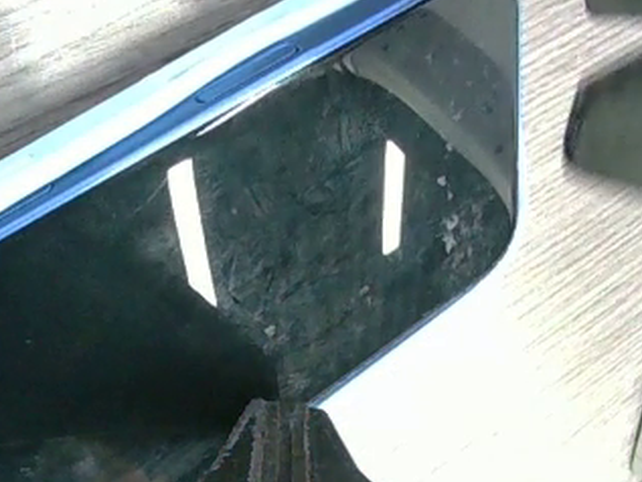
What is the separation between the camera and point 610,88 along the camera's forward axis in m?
0.097

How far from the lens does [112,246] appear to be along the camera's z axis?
4.52 inches

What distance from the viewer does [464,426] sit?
211 mm

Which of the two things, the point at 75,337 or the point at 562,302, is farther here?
the point at 562,302

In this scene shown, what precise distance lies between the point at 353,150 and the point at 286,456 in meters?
0.053

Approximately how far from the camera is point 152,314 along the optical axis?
4.87 inches

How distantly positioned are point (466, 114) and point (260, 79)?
0.046m

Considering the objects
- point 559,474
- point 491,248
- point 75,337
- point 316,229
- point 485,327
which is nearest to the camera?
point 75,337

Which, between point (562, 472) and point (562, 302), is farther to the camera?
point (562, 472)

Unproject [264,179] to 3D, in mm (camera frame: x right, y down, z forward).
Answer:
(-9, -9, 126)

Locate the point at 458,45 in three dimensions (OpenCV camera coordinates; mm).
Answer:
(23, -33, 139)

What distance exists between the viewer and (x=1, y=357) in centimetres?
11.1

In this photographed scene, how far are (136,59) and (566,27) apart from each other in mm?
98

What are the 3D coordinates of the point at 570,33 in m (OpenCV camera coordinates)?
(0.054, -0.044, 0.177)

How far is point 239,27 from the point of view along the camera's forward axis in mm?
127

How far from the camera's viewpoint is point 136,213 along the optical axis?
11.5 cm

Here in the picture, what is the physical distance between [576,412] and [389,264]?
12.4 centimetres

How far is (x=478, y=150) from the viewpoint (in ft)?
0.505

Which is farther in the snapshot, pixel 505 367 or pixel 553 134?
pixel 505 367

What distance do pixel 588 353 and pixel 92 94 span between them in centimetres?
17.0

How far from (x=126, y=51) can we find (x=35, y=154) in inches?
0.86

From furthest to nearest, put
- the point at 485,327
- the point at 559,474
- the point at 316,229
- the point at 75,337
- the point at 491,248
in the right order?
the point at 559,474, the point at 485,327, the point at 491,248, the point at 316,229, the point at 75,337

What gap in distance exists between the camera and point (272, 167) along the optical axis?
126 mm
